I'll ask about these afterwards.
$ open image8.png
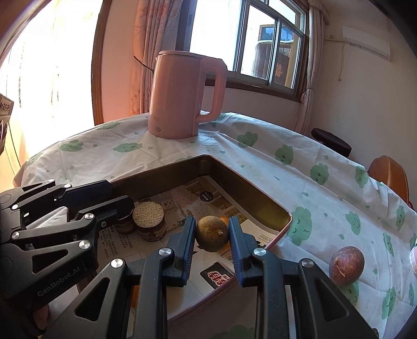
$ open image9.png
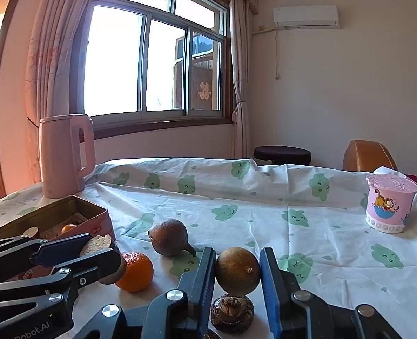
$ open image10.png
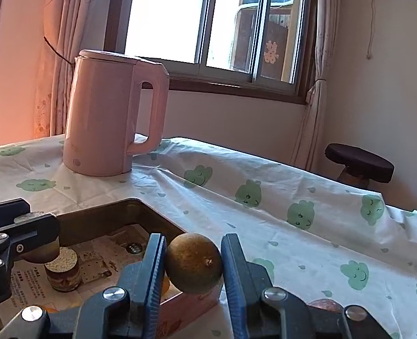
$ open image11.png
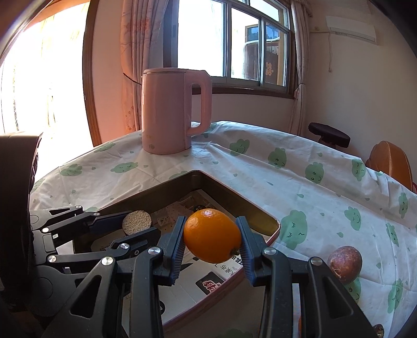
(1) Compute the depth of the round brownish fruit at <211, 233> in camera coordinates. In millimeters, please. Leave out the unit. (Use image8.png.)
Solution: 106
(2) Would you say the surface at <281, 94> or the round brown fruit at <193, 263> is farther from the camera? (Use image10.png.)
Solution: surface at <281, 94>
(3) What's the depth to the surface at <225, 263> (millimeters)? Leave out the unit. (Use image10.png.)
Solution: 107
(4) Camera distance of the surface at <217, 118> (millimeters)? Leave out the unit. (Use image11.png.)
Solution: 1319
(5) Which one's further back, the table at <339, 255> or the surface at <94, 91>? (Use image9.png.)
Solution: surface at <94, 91>
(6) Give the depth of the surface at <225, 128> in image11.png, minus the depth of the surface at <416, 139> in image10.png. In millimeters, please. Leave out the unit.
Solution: -1418
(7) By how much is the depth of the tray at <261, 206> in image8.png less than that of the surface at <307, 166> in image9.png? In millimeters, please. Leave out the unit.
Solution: 266
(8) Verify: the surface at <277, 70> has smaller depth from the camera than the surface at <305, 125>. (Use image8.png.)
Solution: Yes.
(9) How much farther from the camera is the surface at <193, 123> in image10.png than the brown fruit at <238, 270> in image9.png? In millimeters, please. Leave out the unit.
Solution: 1442
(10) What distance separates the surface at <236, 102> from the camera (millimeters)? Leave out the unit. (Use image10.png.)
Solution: 1726
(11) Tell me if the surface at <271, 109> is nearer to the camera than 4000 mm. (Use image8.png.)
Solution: Yes.
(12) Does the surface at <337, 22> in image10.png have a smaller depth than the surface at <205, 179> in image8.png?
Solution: No.
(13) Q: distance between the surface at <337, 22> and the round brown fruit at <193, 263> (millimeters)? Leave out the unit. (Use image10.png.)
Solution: 2602
